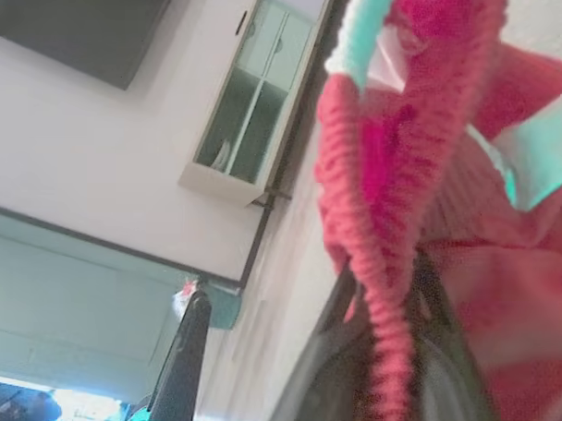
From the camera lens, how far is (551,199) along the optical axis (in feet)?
0.326

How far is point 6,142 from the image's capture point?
7.789 feet

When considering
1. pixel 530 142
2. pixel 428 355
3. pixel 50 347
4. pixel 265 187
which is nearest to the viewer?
pixel 428 355

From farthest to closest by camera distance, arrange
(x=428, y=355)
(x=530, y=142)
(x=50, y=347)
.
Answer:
(x=50, y=347) > (x=530, y=142) > (x=428, y=355)

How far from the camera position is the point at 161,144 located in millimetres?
2492

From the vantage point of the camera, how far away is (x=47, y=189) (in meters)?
2.380

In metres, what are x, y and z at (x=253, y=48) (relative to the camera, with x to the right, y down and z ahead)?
(-0.125, -0.804, 2.369)

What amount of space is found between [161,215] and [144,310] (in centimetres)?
67.8

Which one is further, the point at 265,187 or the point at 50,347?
the point at 50,347

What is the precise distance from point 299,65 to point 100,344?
1.876m

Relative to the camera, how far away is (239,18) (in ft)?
8.768

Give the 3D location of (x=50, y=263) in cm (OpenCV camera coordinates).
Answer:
(-120.8, 28.9, 273.4)

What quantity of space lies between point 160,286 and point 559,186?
286.4 cm

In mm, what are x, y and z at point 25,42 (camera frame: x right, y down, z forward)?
(-1152, -770, 2389)

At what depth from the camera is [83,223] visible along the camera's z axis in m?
2.391

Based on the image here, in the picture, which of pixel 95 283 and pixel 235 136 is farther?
pixel 95 283

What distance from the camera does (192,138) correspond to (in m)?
2.522

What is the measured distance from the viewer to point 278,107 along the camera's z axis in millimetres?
2380

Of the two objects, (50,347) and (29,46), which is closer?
(29,46)

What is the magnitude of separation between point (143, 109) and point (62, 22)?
52.0cm

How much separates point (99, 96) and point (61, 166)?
1.264 ft

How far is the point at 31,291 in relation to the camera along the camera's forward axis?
2712 mm

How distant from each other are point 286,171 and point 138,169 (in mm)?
717
